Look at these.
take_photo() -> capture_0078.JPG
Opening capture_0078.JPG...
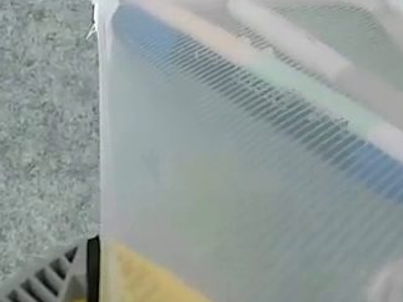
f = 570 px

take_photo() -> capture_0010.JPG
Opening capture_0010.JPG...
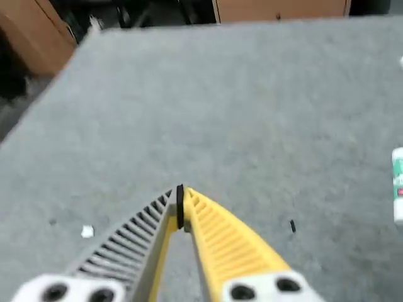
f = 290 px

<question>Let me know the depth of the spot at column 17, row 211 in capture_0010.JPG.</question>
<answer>Approx. 37.5 centimetres</answer>
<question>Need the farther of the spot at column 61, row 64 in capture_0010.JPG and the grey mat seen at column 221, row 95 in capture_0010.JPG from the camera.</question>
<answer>The spot at column 61, row 64 in capture_0010.JPG</answer>
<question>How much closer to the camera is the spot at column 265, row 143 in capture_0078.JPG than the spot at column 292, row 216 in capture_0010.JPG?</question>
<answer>10.5 centimetres</answer>
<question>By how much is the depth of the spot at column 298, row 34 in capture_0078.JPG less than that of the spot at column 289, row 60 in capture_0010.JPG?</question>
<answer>23.0 centimetres</answer>
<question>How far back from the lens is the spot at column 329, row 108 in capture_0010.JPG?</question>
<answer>Approx. 36.5 centimetres</answer>
